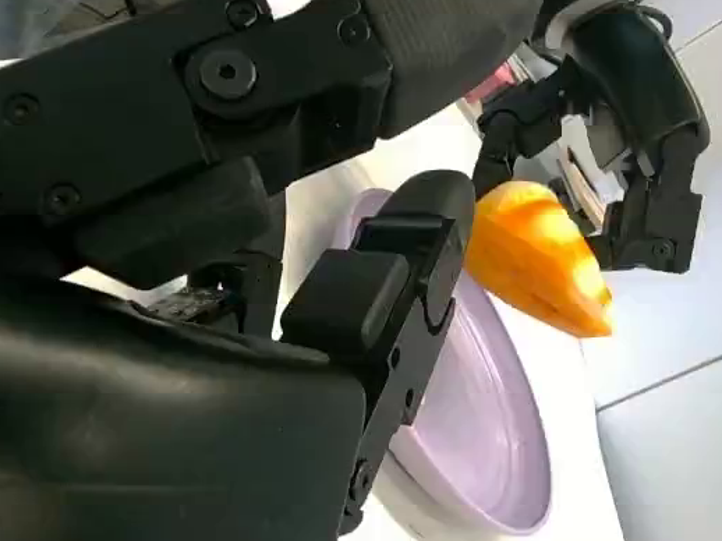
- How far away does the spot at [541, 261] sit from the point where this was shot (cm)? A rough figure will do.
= 24
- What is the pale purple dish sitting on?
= The pale purple dish is sitting on a white surface.
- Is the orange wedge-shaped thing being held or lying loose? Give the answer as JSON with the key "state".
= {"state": "held"}
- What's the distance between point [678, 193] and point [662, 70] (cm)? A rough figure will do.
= 6
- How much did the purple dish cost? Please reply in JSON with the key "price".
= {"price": "can't tell from the photo"}
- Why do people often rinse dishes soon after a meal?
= Rinsing them early stops food from drying on and makes them easier to clean.
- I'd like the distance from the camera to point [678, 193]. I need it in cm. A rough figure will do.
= 25
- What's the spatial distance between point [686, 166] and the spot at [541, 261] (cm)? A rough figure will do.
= 8
